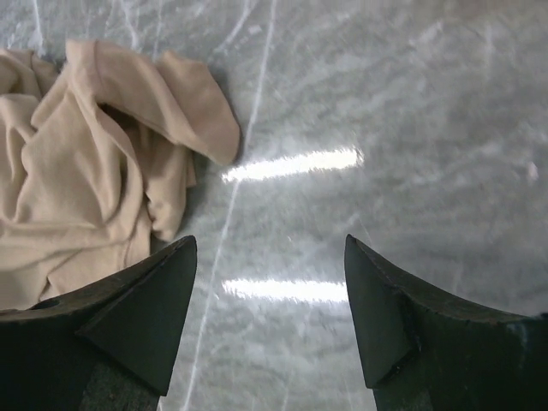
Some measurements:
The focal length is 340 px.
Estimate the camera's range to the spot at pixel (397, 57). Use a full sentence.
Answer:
The spot at pixel (397, 57) is at a depth of 0.178 m.
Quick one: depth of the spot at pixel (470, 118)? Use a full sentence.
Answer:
The distance from the camera to the spot at pixel (470, 118) is 0.164 m.
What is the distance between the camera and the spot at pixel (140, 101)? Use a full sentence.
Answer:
Measured from the camera, the spot at pixel (140, 101) is 0.196 m away.
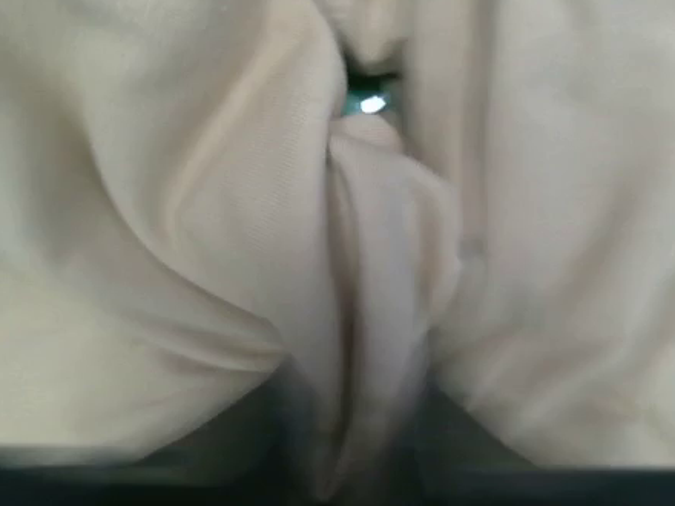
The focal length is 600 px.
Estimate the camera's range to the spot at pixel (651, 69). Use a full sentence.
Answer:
The spot at pixel (651, 69) is at a depth of 0.124 m.
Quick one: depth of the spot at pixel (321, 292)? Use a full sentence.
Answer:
The distance from the camera to the spot at pixel (321, 292) is 0.121 m.
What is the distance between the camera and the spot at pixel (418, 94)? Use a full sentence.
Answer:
Measured from the camera, the spot at pixel (418, 94) is 0.132 m away.
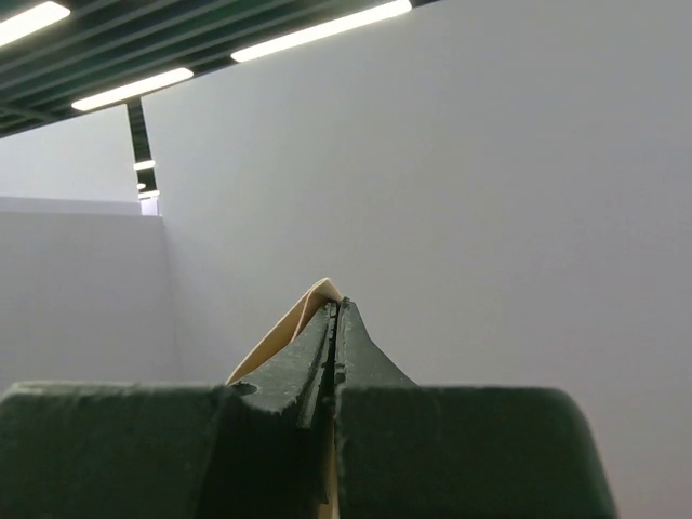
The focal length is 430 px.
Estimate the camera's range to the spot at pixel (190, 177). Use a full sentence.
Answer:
The spot at pixel (190, 177) is at a depth of 1.053 m.
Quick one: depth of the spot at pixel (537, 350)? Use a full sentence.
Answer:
The distance from the camera to the spot at pixel (537, 350) is 0.775 m.
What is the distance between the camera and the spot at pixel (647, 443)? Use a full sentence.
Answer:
Measured from the camera, the spot at pixel (647, 443) is 0.721 m away.
